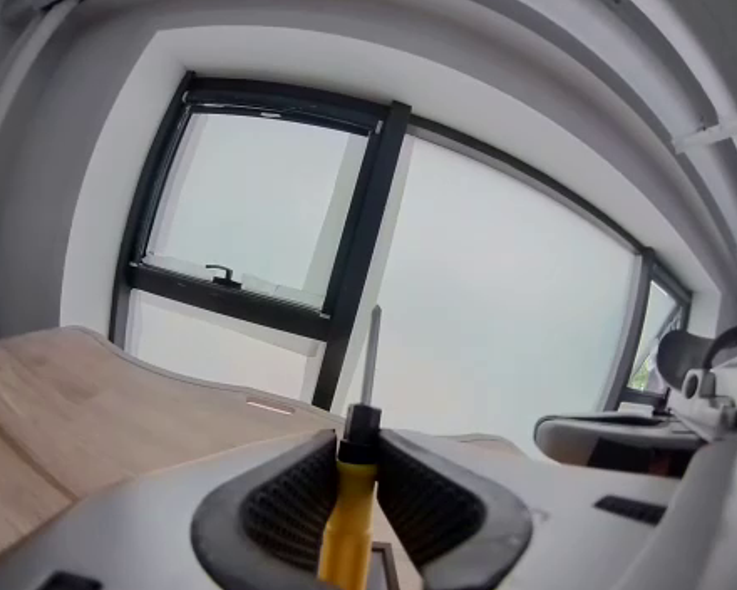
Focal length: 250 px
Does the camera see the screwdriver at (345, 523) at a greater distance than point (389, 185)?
No.
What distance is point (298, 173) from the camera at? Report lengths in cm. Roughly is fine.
The camera is 91 cm from point (298, 173).
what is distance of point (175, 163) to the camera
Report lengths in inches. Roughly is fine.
Depth: 32 in.
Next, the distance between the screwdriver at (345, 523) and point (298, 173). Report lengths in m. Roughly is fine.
Straight line: 1.04 m.
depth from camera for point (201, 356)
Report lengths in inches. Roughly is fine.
Roughly 35 in from the viewpoint.
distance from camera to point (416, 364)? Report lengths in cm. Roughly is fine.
Somewhere near 101 cm.
